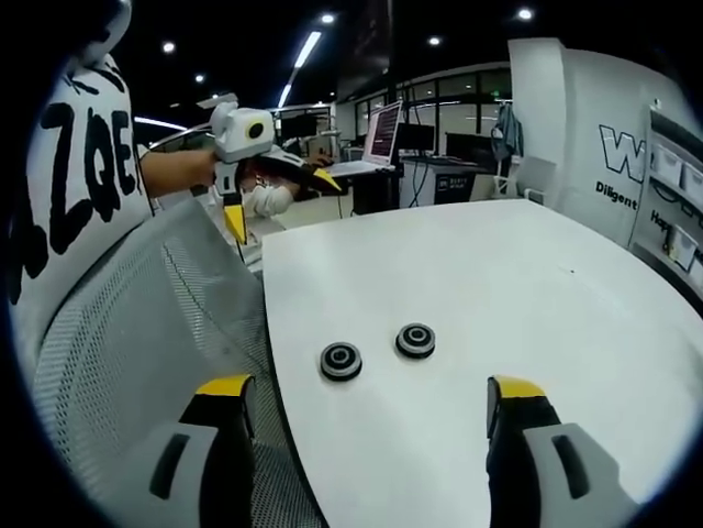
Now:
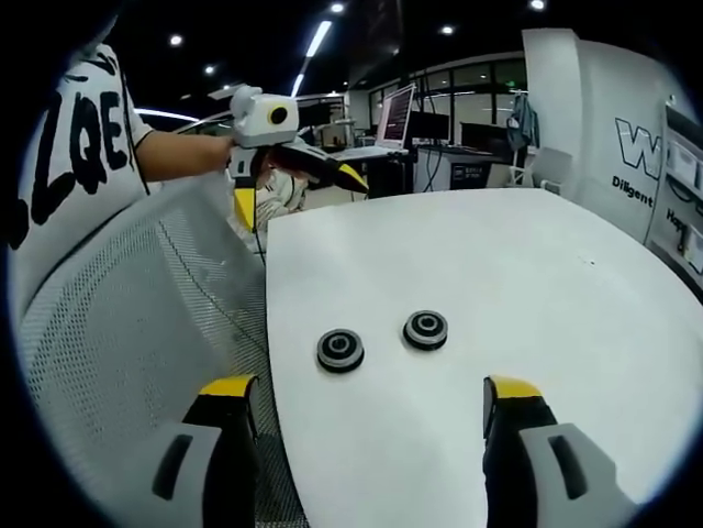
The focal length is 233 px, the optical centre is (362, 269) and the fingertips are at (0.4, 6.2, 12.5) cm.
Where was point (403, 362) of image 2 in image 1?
[397, 370]
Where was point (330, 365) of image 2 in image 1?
[332, 375]
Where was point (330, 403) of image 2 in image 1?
[334, 408]
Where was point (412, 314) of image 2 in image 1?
[403, 326]
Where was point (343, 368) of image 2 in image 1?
[344, 377]
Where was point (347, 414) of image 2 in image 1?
[350, 417]
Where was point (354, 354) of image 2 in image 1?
[353, 365]
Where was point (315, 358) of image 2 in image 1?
[319, 368]
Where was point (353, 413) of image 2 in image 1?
[355, 416]
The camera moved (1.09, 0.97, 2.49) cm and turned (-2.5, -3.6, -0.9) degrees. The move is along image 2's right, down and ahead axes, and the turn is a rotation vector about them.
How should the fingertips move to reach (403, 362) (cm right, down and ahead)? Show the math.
Match in image 1: (397, 370)
Lens distortion: small
Without the rotation = (397, 370) rotated by (2.5, 3.6, 0.9) degrees = (410, 360)
Disparity in x = 410 - 403 = 7 px, too small to triangulate
Depth by eye ≈ 20.2 cm
Right of the camera ≈ 3.8 cm
Down from the camera ≈ 8.6 cm
From the fingertips = (right, down, depth) - fingertips = (3.8, 8.6, 20.2) - (0.4, 6.2, 12.5) = (3.4, 2.4, 7.7) cm
Between the fingers? no
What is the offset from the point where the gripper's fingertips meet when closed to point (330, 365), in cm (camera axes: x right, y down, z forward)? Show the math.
Match in image 1: (332, 375)
Lens distortion: small
Without the rotation = (332, 375) rotated by (2.5, 3.6, 0.9) degrees = (346, 362)
Disparity in x = 346 - 330 = 16 px
Pixels from centre = 346 - 362 = -16 px
Depth = (focal length × move right - pixels from centre × move ahead) / disparity = (233 × 1.09 - (-16) × 2.49) / 16 = (253.97 - (-39.84)) / 16 = 293.81 / 16 = 18.4 cm
Right of the camera ≈ -2.8 cm
Down from the camera ≈ 8.1 cm
From the fingertips = (right, down, depth) - fingertips = (-2.8, 8.1, 18.4) - (0.4, 6.2, 12.5) = (-3.2, 1.9, 5.9) cm
Between the fingers? no
